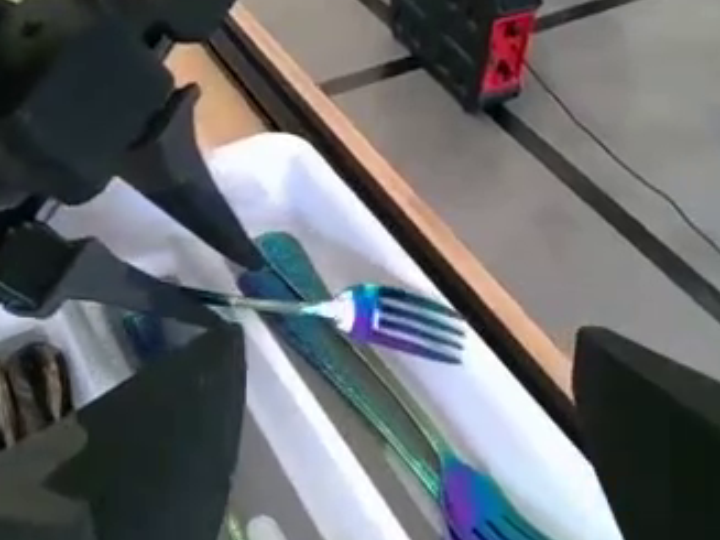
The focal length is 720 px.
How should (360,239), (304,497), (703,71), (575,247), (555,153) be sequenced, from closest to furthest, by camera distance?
(304,497) → (360,239) → (575,247) → (555,153) → (703,71)

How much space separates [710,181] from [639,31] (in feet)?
2.33

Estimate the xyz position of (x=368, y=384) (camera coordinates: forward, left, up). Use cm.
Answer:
(29.5, -0.3, -4.6)

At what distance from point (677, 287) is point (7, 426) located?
1.61 m

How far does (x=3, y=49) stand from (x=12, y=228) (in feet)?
0.20

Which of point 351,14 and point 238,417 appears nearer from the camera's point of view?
point 238,417

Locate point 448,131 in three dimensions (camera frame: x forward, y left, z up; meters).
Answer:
(1.956, -0.240, 0.382)

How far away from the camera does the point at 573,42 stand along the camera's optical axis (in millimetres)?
2257

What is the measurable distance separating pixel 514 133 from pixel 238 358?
195.5 cm

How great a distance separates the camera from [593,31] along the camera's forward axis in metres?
2.31

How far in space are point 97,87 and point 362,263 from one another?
0.14 metres

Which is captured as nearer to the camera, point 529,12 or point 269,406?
point 269,406

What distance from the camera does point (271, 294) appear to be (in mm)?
315

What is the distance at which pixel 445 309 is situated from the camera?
0.908 ft

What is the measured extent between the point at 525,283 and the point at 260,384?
1396mm

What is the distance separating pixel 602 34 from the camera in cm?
230.1

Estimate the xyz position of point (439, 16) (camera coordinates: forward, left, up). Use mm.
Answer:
(1980, -222, 711)

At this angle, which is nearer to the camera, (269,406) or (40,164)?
(40,164)

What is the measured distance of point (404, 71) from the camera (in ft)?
6.98

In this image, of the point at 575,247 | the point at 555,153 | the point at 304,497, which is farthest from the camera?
the point at 555,153

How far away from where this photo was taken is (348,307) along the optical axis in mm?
291

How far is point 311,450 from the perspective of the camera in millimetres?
273

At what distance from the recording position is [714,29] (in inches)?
92.34
